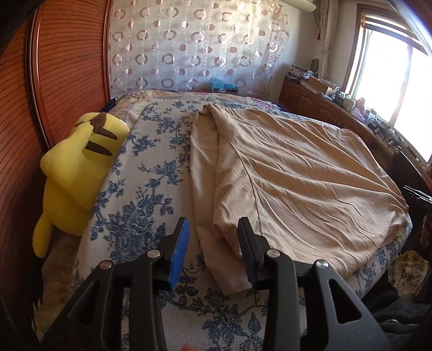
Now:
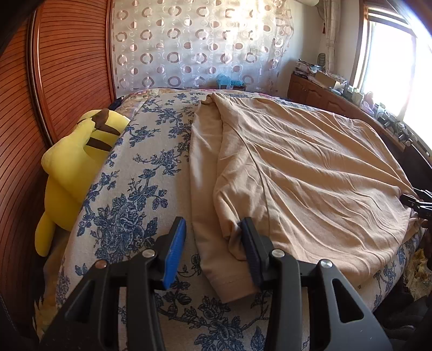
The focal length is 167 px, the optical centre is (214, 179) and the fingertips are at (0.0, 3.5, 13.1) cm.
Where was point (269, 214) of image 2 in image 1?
[260, 220]
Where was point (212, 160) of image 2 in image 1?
[210, 171]
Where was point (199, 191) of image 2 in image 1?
[200, 199]
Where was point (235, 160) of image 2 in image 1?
[231, 173]
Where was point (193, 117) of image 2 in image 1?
[192, 128]
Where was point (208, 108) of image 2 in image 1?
[205, 118]
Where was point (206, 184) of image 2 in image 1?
[206, 193]
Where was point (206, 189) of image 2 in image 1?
[207, 198]
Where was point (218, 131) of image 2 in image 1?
[215, 143]
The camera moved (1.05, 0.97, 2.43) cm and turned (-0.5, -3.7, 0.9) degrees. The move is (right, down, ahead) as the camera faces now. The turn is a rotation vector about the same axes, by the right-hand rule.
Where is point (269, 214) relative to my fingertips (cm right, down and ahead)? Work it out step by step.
In image 1: (260, 220)
Lens distortion: small
Corrected for the turn = (260, 220) rotated by (0.5, 3.7, -0.9) degrees = (272, 218)
Shift in y = 218 − 214 = 4 px, too small to triangulate
Depth by eye ≈ 11.8 cm
Right of the camera ≈ 4.1 cm
Down from the camera ≈ 2.7 cm
Offset = (right, down, depth) − fingertips = (4.1, 2.7, 11.8) − (0.0, 3.5, 13.1) = (4.1, -0.8, -1.3) cm
Would closing now pinch that exact spot? maybe
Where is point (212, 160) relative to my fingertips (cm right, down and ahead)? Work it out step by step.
In image 1: (210, 171)
Lens distortion: small
Corrected for the turn = (210, 171) rotated by (0.5, 3.7, -0.9) degrees = (221, 170)
Shift in y = 170 − 160 = 10 px
Pixels from centre = 170 − 179 = -9 px
Depth = (focal length × move down − pixels from centre × move ahead) ÷ shift = (167 × 0.97 − (-9) × 2.43) ÷ 10 = (161.99 − (-21.87)) ÷ 10 = 183.86 ÷ 10 = 18.4 cm
Right of the camera = (x − centre x) × depth ÷ focal length = (212 − 214) × 18.4 ÷ 167 = -0.2 cm
Down from the camera = (y − centre y) × depth ÷ focal length = (160 − 179) × 18.4 ÷ 167 = -2.1 cm
Offset = (right, down, depth) − fingertips = (-0.2, -2.1, 18.4) − (0.0, 3.5, 13.1) = (-0.2, -5.6, 5.3) cm
Would closing now pinch that exact spot? no
